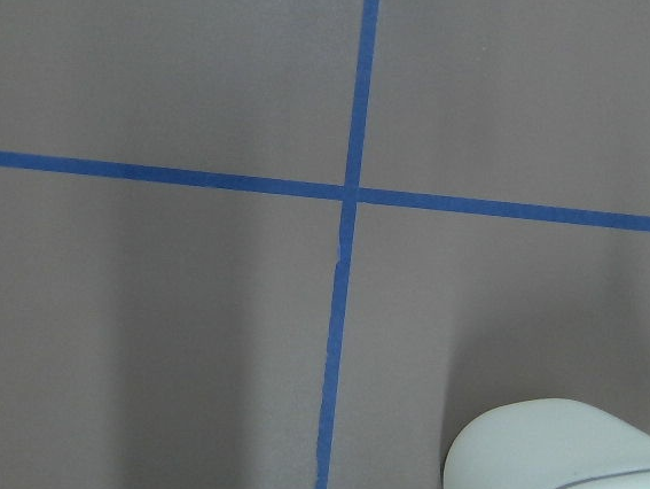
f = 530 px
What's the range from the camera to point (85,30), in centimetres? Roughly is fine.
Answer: 35 centimetres
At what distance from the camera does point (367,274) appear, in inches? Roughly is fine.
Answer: 14 inches
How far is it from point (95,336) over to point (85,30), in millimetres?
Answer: 203 millimetres
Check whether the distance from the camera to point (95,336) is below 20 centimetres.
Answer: No
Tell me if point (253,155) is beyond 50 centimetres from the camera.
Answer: No
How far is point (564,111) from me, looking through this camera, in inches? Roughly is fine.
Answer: 14 inches
